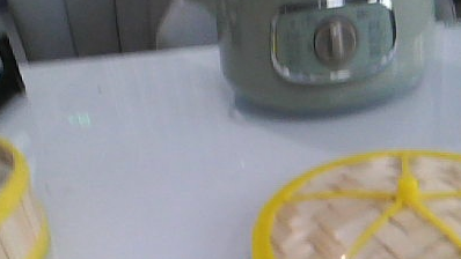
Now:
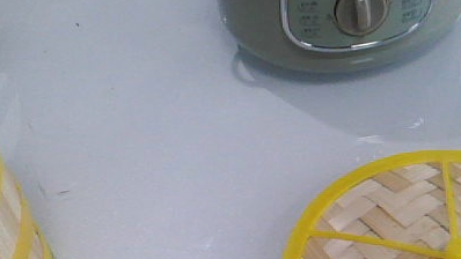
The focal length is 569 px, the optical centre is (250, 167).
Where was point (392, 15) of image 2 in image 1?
[361, 49]
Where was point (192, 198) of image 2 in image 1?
[182, 190]
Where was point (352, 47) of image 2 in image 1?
[329, 77]
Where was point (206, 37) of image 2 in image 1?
[209, 95]
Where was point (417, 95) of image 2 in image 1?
[387, 127]
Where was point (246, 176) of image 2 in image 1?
[232, 176]
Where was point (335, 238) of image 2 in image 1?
[305, 200]
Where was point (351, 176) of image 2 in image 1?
[323, 165]
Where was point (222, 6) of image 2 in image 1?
[223, 56]
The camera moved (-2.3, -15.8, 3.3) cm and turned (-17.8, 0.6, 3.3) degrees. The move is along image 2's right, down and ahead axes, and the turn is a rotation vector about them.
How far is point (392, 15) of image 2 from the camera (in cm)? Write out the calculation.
Same point in image 1: (361, 49)
Lens distortion: small
Corrected for the turn = (361, 49) rotated by (17.8, -0.6, -3.3) degrees = (355, -162)
Shift in y = -162 - 15 = -177 px
Pixels from centre = -162 - 167 = -329 px
Depth = (focal length * move down - pixels from centre * move ahead) / shift = (569 * (-15.8) - (-329) * 3.3) / (-177) = (-8990.2 - (-1085.7)) / (-177) = -7904.5 / (-177) = 44.7 cm
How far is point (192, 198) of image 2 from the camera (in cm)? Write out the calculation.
Same point in image 1: (182, 190)
Lens distortion: small
Corrected for the turn = (182, 190) rotated by (17.8, -0.6, -3.3) degrees = (170, 14)
Shift in y = 14 - 198 = -184 px
Pixels from centre = 14 - 167 = -153 px
Depth = (focal length * move down - pixels from centre * move ahead) / shift = (569 * (-15.8) - (-153) * 3.3) / (-184) = (-8990.2 - (-504.9)) / (-184) = -8485.3 / (-184) = 46.1 cm
